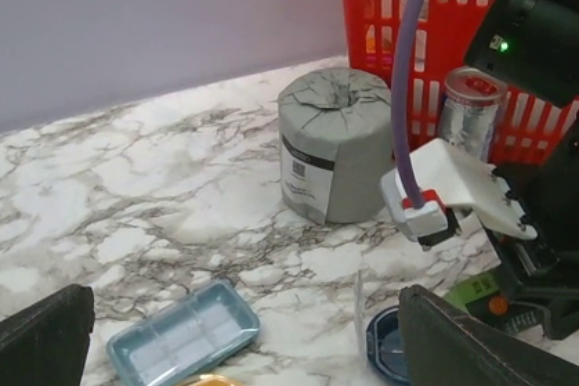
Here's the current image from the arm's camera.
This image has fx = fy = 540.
Q: Along the gripper's pointing direction, would the blue dish near (178,342) lie beyond a 0.3 meters advance? Return JSON.
A: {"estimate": false}
Q: Must the end effector translate rightward to align with the blue dish near (178,342)? Return JSON.
A: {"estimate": false}
